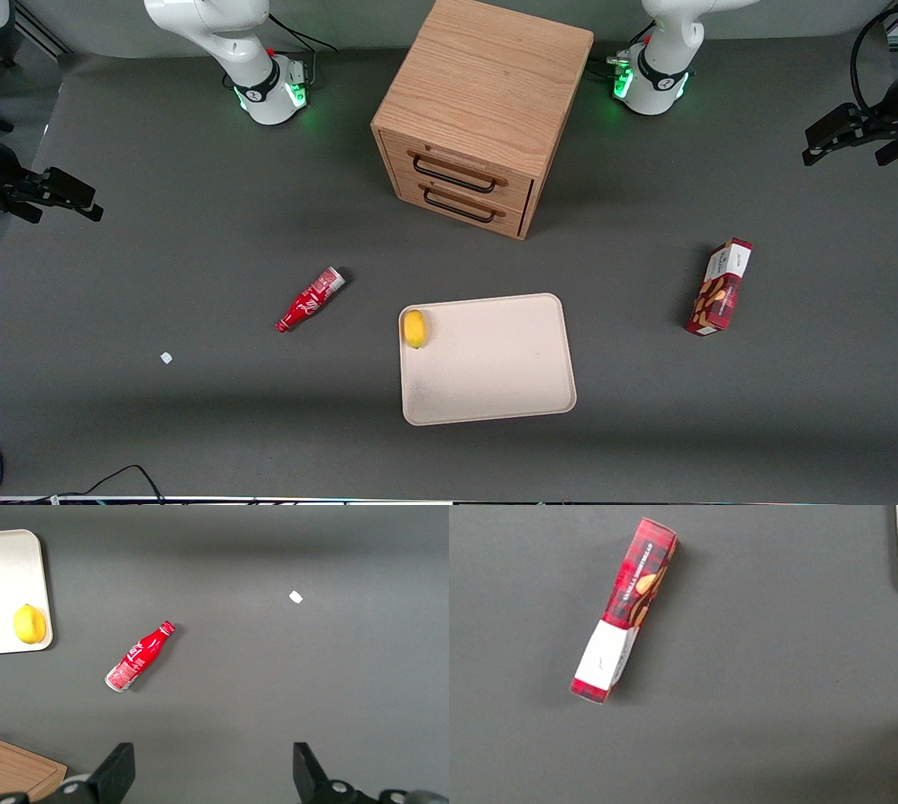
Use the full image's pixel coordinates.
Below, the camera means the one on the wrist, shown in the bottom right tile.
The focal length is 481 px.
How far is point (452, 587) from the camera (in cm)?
63.2
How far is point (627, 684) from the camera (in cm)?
64.6
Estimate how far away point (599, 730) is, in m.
0.657
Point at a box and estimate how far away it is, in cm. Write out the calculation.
Position in the image: (626, 607)
Edge pixels: (587, 699), (662, 525)
Size in the image = sqrt((662 - 587)**2 + (699 - 525)**2) = 189 px
Physical size ~ 20.9 cm
Distance from the camera = focal length * physical size / size in the image = 481 * 20.9 / 189 = 53.2 cm
